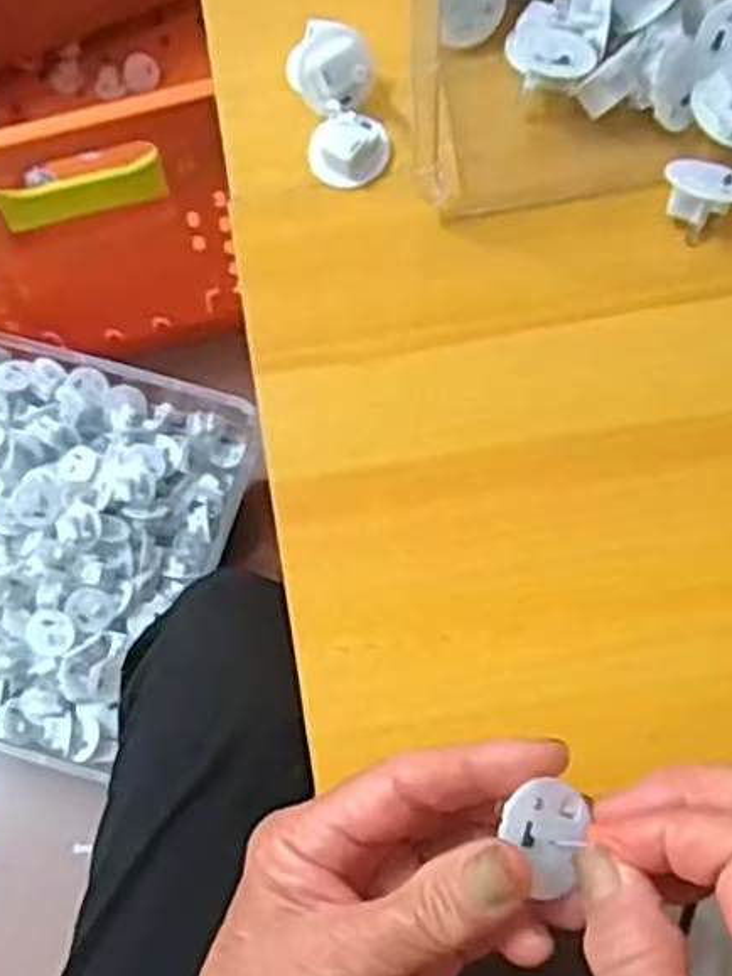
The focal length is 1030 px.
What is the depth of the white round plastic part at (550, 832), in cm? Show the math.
Endpoints: (544, 776), (544, 903)
True size ≈ 3.5 cm
Size in the image = 903 - 776 = 127 px
Depth = focal length * true size / size in the image = 1030 * 3.5 / 127 = 28.4 cm
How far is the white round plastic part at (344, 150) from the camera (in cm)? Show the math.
Endpoints: (307, 150), (392, 150)
True size ≈ 3.5 cm
Size in the image = 392 - 307 = 85 px
Depth = focal length * true size / size in the image = 1030 * 3.5 / 85 = 42.4 cm
